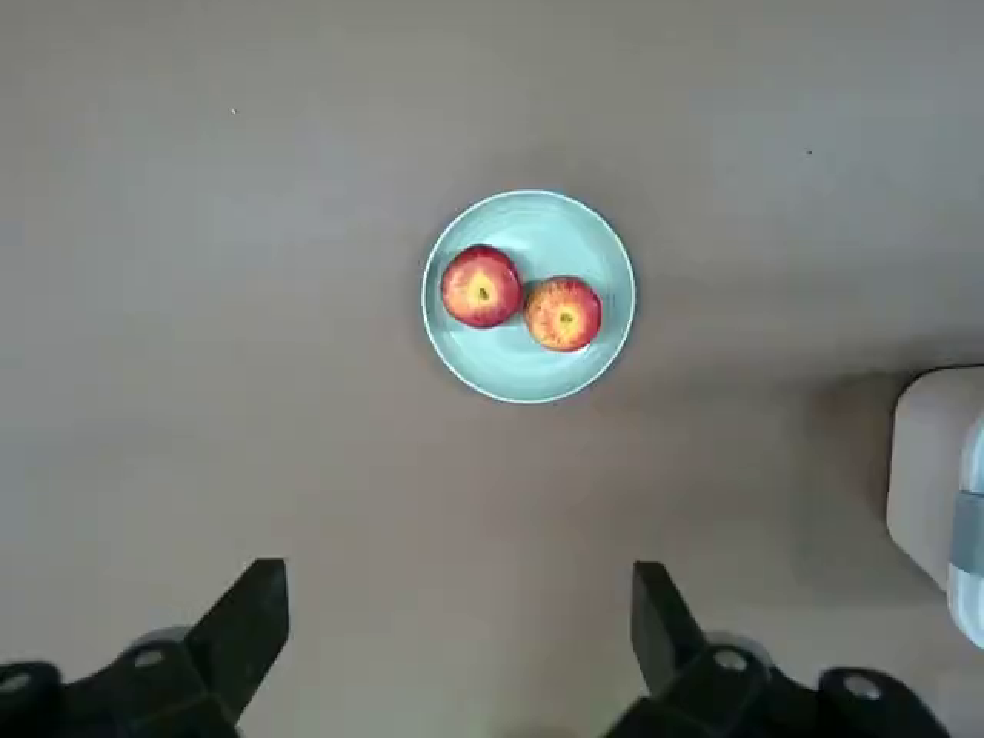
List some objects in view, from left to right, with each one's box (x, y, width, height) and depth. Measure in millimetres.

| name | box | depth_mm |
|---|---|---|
| light blue plate | [421, 191, 214, 212] | 565 |
| red apple | [441, 244, 82, 85] | 510 |
| red apple | [524, 277, 77, 75] | 522 |
| white plastic container | [887, 367, 97, 282] | 505 |

